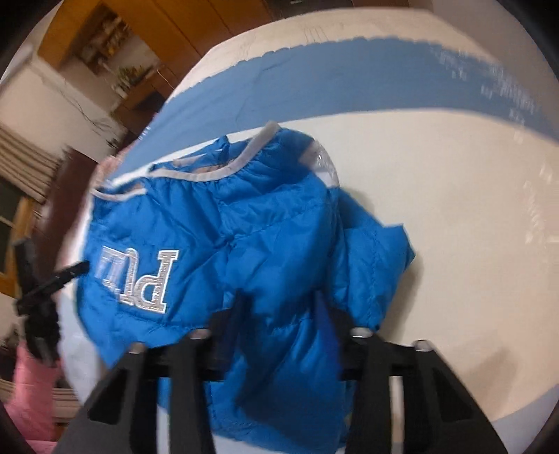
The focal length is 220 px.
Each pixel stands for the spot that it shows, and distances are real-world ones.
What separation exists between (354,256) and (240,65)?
1.704 ft

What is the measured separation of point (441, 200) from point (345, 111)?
0.496 feet

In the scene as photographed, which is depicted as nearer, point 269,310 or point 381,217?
point 269,310

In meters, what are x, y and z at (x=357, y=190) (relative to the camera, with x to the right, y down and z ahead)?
(0.069, -0.041, 0.177)

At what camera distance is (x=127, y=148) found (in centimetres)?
138.8

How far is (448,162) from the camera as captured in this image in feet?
0.495

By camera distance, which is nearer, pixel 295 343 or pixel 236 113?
pixel 295 343

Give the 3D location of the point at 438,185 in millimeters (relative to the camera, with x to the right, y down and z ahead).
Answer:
(143, -47, 149)

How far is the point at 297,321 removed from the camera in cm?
11.0

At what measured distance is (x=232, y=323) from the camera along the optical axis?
8.9cm

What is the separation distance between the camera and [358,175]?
182 millimetres

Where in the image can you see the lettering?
(140, 279)

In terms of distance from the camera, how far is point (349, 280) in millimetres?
116

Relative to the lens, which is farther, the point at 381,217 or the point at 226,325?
the point at 381,217

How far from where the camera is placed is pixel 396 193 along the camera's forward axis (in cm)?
16.3

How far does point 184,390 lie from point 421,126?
0.914ft

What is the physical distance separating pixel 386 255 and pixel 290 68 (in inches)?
14.49

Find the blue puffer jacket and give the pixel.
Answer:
[245,227]

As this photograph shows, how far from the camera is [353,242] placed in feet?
0.410
